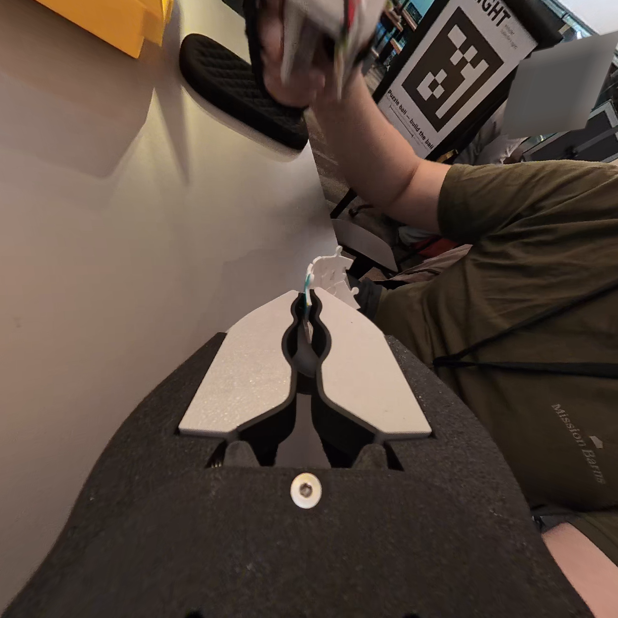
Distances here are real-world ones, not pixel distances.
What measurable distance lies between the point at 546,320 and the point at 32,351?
1.497 feet

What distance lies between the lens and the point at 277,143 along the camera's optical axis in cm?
37.3

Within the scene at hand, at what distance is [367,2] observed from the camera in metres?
0.116

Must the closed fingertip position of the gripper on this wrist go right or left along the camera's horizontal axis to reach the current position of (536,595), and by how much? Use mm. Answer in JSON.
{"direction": "right", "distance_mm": 35}

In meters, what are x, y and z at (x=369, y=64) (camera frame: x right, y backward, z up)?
(0.782, -3.360, 3.168)

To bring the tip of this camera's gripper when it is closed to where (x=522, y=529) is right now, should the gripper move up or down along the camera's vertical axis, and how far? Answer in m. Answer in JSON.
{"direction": "down", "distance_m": 0.049}

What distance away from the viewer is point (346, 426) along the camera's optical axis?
67 millimetres

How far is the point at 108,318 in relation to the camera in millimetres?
161

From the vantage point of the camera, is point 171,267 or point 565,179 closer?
point 171,267

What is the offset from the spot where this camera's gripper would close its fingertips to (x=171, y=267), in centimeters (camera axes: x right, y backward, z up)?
(-10.4, -5.5, 2.3)

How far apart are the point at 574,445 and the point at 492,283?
0.642 ft

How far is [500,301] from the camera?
13.38 inches

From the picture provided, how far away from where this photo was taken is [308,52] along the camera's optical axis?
15.7 cm

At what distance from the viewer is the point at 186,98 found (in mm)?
298

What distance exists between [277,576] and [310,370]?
0.580 ft

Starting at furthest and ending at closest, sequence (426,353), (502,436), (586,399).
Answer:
(426,353), (502,436), (586,399)

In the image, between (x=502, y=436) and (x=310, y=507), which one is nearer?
(x=310, y=507)

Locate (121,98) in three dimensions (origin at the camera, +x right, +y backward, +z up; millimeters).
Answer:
(-175, -242, 196)

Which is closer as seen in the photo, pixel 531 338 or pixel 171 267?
pixel 171 267

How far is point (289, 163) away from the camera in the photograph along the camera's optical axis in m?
0.368

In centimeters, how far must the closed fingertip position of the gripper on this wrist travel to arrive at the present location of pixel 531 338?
31.8

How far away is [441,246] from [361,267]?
1748mm

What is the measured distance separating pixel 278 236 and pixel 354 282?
29.4cm

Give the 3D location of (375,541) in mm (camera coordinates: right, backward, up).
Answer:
(11, -43, -39)

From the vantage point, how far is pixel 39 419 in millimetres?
126

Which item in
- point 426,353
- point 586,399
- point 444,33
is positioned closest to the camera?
point 586,399

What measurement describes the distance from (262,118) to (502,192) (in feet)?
1.116
